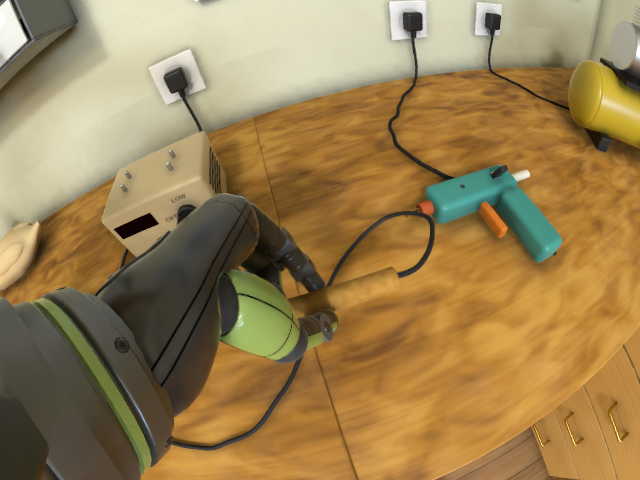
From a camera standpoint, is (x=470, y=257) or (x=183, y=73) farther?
(x=183, y=73)

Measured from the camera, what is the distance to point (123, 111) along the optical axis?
0.427m

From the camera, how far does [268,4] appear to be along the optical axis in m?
0.371

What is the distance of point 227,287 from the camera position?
95 mm

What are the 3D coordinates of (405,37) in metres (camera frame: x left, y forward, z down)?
(-0.170, 0.464, -0.403)

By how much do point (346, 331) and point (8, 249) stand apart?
0.649 metres

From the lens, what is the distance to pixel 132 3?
288mm

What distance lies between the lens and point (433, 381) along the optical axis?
212mm

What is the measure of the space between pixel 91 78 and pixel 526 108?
819 mm

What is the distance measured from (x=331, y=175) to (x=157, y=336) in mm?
338

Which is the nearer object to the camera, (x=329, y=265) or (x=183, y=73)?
(x=329, y=265)

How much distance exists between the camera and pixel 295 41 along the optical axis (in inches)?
17.26

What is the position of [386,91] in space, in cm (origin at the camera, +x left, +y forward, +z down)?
(-12.9, 50.6, -28.9)

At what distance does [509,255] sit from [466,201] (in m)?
0.076

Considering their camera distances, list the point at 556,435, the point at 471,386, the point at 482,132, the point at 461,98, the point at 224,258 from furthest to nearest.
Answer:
the point at 556,435
the point at 461,98
the point at 482,132
the point at 471,386
the point at 224,258

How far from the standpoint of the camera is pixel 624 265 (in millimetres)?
219

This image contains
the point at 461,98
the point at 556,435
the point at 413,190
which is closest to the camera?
the point at 413,190

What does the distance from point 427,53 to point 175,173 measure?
1.822 ft

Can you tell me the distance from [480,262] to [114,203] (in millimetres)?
427

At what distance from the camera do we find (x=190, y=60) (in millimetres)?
400

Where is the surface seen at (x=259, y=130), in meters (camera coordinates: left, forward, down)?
(0.107, 0.483, -0.194)

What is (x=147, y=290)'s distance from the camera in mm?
69

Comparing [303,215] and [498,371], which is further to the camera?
[303,215]
